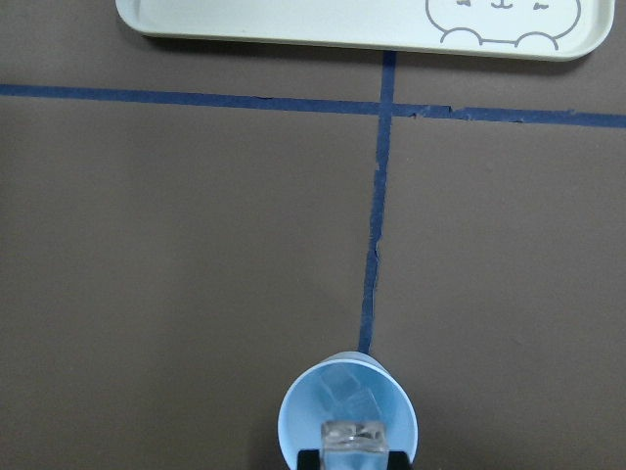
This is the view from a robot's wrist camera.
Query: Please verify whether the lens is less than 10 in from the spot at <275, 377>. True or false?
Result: false
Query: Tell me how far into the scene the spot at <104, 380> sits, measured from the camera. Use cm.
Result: 35.4 cm
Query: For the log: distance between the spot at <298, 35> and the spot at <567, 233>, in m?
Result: 0.249 m
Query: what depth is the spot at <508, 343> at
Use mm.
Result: 323 mm
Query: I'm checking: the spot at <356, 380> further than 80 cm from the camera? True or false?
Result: false
